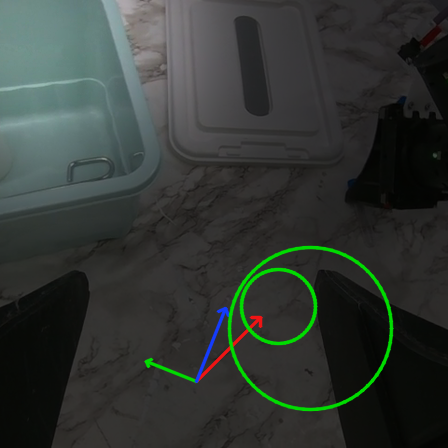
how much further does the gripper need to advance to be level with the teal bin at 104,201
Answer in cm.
11.4 cm
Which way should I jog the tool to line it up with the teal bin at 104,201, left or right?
left
